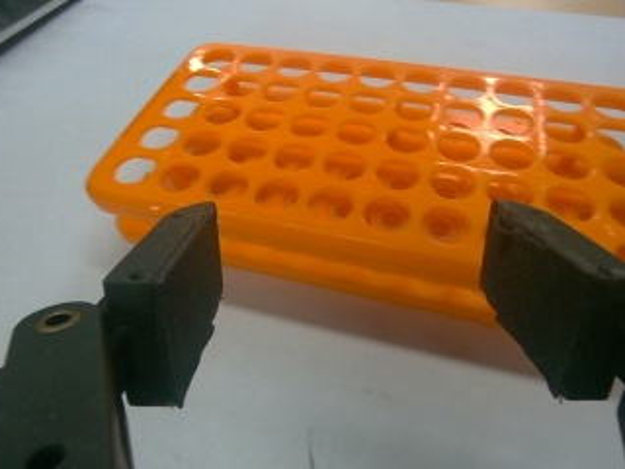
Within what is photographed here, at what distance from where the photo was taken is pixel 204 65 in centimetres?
23.4

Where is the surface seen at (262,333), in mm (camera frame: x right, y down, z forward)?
(-22, 44, 188)

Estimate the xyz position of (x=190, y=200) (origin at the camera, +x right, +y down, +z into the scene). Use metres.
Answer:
(-0.050, -0.014, 0.174)

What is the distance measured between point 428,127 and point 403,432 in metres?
0.13

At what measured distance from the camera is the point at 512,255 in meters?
0.09

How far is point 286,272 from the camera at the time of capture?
18.3cm

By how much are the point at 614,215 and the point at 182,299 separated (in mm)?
159

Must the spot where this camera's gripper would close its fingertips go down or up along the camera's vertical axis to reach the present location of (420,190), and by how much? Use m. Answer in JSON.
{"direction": "up", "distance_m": 0.024}

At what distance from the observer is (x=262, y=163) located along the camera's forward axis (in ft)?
0.60

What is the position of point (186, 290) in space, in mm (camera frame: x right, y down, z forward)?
(-24, 10, 80)

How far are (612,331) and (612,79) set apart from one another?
28.8 centimetres

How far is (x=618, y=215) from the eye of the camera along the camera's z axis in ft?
0.51

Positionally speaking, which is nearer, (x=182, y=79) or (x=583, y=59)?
(x=182, y=79)

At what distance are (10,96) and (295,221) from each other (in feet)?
0.92

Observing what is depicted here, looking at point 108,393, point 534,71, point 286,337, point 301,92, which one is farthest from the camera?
point 534,71

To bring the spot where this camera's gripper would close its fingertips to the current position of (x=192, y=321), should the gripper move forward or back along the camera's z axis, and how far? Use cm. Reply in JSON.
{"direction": "back", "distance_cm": 3.0}

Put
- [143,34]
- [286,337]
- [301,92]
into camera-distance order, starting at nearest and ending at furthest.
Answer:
[286,337] < [301,92] < [143,34]

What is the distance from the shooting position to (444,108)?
19.9 centimetres

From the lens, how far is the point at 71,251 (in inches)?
8.82

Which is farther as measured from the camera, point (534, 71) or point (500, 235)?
point (534, 71)

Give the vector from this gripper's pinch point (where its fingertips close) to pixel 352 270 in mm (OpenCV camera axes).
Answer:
(5, 8, 63)

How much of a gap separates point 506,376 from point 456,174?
0.08 meters

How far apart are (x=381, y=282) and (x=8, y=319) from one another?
0.17 metres

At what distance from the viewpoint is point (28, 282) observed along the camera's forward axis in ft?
0.70

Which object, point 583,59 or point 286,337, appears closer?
point 286,337

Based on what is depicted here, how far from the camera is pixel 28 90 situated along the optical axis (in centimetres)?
31.9

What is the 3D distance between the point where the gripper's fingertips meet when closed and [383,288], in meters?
0.07
